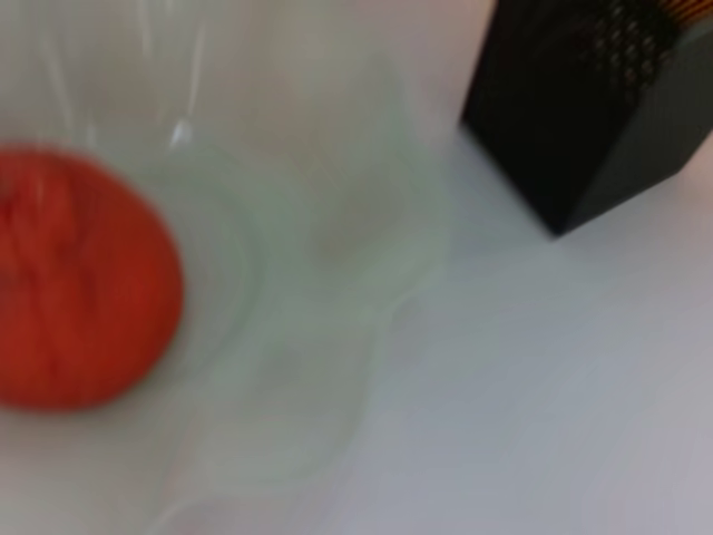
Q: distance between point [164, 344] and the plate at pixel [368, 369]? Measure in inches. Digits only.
2.8
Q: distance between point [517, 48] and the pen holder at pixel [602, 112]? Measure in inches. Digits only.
1.7
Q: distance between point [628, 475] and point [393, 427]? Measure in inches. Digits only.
3.2
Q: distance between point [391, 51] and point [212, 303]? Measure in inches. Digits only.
5.9
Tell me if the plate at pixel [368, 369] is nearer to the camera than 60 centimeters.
yes
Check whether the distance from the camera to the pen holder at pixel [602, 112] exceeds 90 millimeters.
yes
